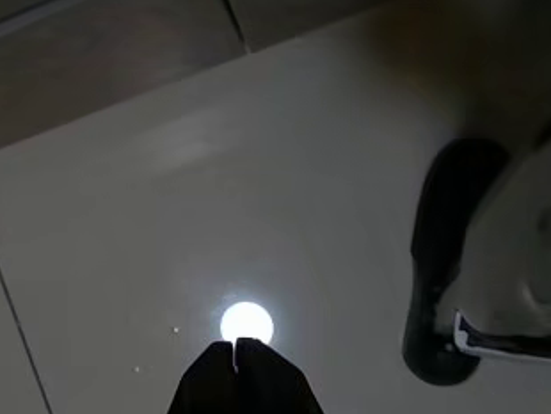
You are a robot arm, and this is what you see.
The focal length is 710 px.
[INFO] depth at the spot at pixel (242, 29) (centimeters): 44
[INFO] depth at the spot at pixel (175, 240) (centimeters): 61
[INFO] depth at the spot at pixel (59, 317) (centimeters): 62
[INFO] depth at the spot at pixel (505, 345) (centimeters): 35
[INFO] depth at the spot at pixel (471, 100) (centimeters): 58
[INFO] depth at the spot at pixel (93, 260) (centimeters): 61
